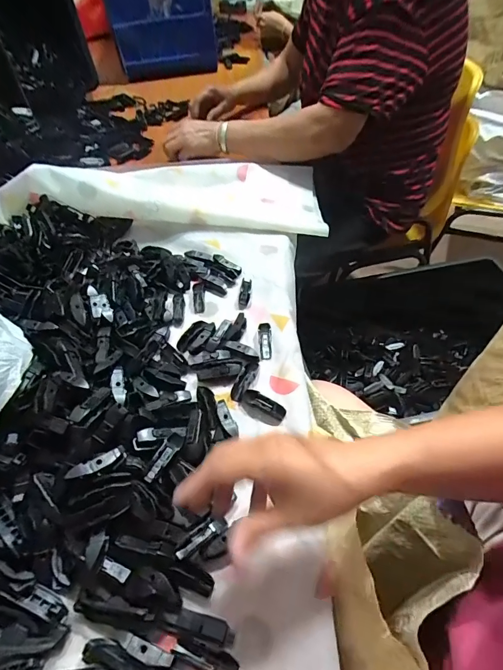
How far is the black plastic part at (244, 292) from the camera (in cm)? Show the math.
Edge pixels: (247, 280), (241, 310)
Real size ≈ 4.5 cm
Size in pixels = √((247 - 241)² + (310 - 280)²) = 31 px
Focal length ≈ 390 px
Depth = focal length × real size / size in pixels = 390 × 4.5 / 31 = 56.6 cm
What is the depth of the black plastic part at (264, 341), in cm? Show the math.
Edge pixels: (264, 322), (266, 360)
Real size ≈ 4.9 cm
Size in pixels = √((266 - 264)² + (360 - 322)²) = 38 px
Depth = focal length × real size / size in pixels = 390 × 4.9 / 38 = 50.3 cm
